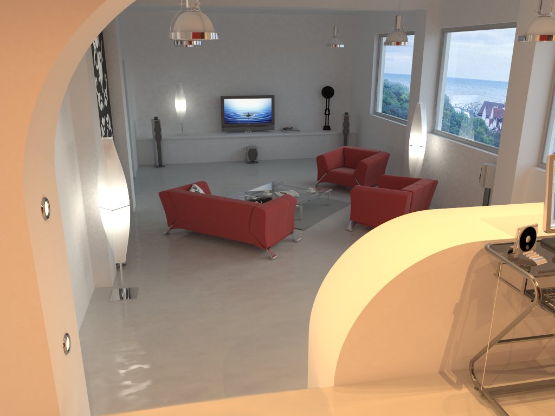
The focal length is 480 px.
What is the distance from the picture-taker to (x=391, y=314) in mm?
2376

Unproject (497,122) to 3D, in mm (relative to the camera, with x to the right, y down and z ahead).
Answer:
(3213, -1253, 7010)

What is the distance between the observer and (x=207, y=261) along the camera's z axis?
631cm

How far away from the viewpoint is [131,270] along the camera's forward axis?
19.9 ft

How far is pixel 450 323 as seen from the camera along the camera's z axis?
2460 mm

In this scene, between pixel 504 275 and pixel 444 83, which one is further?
pixel 444 83

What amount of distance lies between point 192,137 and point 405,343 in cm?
990

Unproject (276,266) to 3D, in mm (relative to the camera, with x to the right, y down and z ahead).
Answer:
(-10, 752, 6145)

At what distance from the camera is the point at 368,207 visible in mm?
7170

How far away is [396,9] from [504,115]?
2.95 m

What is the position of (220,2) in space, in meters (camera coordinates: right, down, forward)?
(-0.88, -3.20, 7.51)

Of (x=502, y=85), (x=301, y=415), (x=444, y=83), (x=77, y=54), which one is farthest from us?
(x=444, y=83)

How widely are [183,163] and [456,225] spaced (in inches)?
389

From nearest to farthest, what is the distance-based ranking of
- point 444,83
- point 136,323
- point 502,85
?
point 136,323
point 502,85
point 444,83

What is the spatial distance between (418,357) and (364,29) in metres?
10.4

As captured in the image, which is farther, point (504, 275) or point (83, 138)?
point (83, 138)

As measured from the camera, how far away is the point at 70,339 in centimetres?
240

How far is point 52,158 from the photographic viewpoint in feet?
7.49

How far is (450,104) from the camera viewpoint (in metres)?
8.23

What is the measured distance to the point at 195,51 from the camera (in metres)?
11.7

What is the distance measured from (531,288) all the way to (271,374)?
91.9 inches

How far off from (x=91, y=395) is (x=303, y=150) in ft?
30.4

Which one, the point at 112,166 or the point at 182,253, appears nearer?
the point at 112,166
